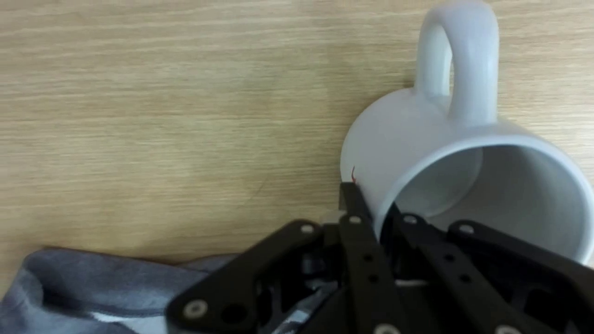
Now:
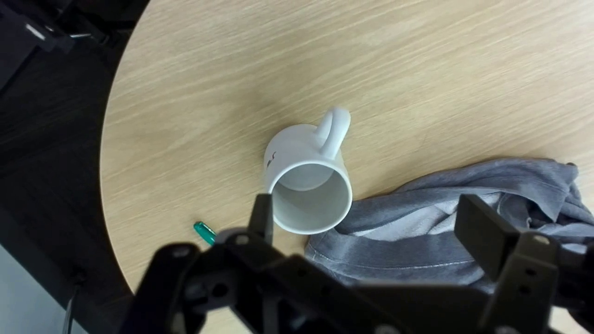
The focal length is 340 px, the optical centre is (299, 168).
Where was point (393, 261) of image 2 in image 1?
out of view
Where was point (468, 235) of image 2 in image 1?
on the gripper
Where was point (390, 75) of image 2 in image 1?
[222, 48]
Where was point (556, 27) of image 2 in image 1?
[535, 74]
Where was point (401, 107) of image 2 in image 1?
[233, 117]
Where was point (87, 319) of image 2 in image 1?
out of view
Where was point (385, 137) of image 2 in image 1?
[196, 161]
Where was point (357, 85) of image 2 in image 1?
[157, 42]
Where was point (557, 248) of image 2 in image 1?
on the gripper
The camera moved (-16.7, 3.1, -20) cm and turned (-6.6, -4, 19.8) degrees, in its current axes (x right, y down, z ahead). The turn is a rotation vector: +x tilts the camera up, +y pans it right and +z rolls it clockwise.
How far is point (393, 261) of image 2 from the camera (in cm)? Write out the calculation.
Same point in image 1: out of view, so can't triangulate
Depth ≈ 47.7 cm
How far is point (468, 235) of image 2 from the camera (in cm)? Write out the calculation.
Same point in image 1: it moves with the camera, so can't triangulate
Depth ≈ 14.9 cm
